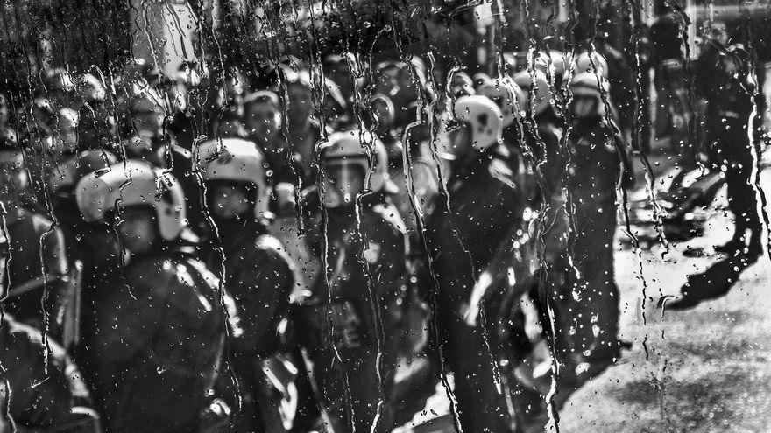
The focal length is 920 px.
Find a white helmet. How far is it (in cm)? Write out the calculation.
Location: (134, 194)
Endpoints: (78, 185), (184, 204)
Apparent size = sqrt((184 - 78)^2 + (204 - 185)^2) = 108 px
Actual size: about 34.2 cm
Distance from the camera = focal length * actual size / apparent size = 920 * 34.2 / 108 = 291.3 cm
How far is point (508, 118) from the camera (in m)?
2.75
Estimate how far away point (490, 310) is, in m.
2.79
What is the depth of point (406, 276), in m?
2.82
